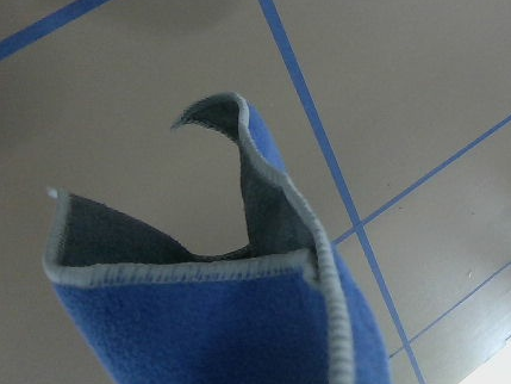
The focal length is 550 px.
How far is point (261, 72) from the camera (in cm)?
43.6
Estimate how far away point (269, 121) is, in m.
0.470
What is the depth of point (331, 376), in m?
0.129
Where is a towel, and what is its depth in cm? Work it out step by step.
Location: (266, 322)
Edge pixels: (102, 362), (326, 235)
Apparent span = √((326 - 102)² + (362 - 235)²) = 257 px
Actual span ≈ 7.5 cm
Distance = focal length × actual span / apparent span = 550 × 7.5 / 257 = 16.1 cm
